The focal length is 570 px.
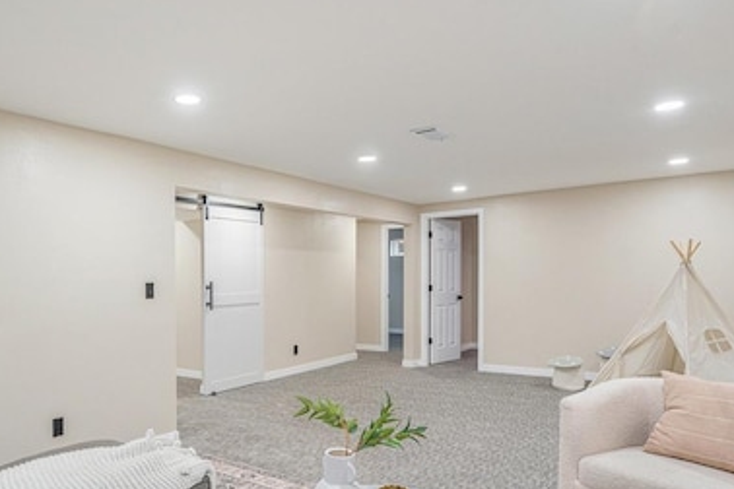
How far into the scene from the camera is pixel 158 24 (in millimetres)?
2336

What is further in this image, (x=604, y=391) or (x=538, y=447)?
(x=538, y=447)

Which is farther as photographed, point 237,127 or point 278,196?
point 278,196

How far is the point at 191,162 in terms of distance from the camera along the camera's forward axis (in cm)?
452

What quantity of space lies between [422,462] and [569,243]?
4309 millimetres

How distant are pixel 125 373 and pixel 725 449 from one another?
343 cm

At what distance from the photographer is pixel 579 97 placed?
3.68m

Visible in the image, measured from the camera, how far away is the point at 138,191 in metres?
4.05

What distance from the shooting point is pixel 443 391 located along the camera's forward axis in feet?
20.8

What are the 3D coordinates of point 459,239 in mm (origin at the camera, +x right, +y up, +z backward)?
(1314, 40, -8975)

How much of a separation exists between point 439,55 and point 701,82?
5.21 feet

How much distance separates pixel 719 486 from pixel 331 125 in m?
2.85

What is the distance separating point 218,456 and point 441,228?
5.47 m

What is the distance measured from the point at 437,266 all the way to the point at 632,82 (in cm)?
507

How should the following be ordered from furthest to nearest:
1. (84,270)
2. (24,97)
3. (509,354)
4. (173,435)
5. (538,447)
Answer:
(509,354) → (538,447) → (84,270) → (24,97) → (173,435)

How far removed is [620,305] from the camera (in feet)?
23.0

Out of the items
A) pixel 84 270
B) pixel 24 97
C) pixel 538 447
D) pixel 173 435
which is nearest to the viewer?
pixel 173 435

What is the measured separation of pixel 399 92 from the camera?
337cm

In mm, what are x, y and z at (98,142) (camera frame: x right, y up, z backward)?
(-1877, 713, -3794)

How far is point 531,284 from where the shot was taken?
7.56 meters

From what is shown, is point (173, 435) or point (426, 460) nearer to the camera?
point (173, 435)

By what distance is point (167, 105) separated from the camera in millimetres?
3323

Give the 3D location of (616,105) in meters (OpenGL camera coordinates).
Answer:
(1.47, 0.82, -3.89)
